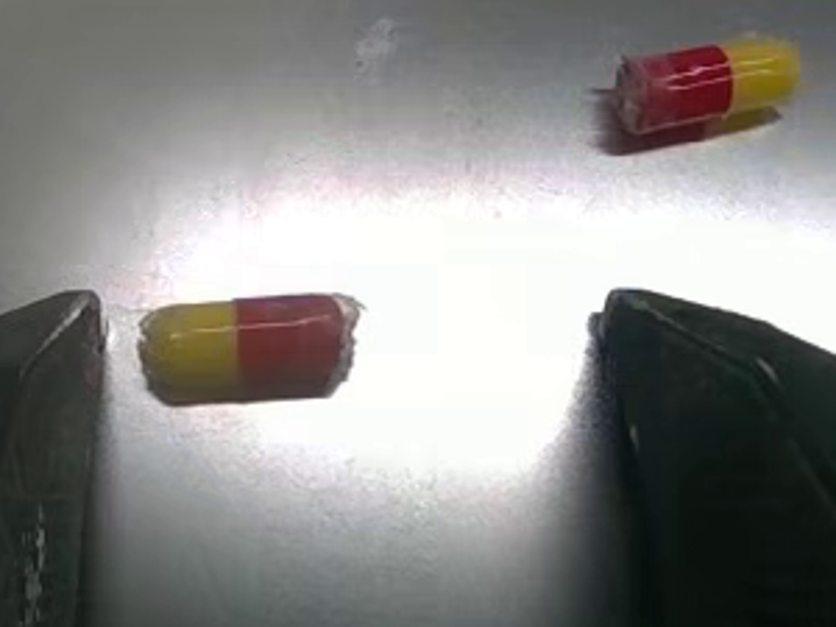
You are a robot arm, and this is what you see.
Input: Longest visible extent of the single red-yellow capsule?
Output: 2.0 cm.
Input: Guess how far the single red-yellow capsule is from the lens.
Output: 10.0 cm.
